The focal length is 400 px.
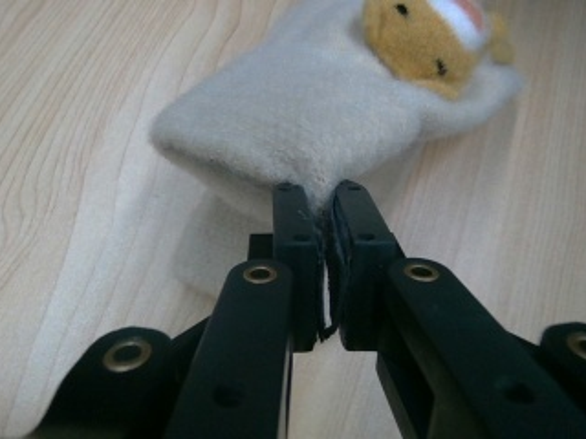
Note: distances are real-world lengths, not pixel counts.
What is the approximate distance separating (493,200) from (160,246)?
0.515 feet

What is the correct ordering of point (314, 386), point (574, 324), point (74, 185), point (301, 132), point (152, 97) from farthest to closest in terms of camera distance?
1. point (152, 97)
2. point (74, 185)
3. point (314, 386)
4. point (301, 132)
5. point (574, 324)

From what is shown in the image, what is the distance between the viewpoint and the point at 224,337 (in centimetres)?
6.1

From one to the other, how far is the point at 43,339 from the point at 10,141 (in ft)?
0.318

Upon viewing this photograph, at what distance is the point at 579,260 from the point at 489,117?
0.080m

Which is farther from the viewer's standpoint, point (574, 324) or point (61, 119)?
point (61, 119)

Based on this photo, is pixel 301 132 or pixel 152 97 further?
pixel 152 97

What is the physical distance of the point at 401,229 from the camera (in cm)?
18.3

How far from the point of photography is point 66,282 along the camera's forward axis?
164 millimetres

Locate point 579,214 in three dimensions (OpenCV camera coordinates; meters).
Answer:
(0.138, -0.002, 0.191)

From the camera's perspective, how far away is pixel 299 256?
0.083 meters

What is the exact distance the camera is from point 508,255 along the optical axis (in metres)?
0.182

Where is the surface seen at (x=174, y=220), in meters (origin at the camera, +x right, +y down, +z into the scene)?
(-0.053, 0.000, 0.177)

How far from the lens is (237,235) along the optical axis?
17.7 cm

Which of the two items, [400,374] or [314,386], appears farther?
[314,386]

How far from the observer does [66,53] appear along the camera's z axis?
207 mm

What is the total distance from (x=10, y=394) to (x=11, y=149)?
109mm

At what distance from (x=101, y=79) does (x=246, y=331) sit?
0.624 feet

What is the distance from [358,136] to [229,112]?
0.040 metres

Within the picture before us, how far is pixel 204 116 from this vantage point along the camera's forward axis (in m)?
0.123

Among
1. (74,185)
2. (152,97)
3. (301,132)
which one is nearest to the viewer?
(301,132)

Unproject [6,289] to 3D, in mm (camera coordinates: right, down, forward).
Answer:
(-119, 29, 161)

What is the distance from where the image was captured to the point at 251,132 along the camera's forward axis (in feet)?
0.386
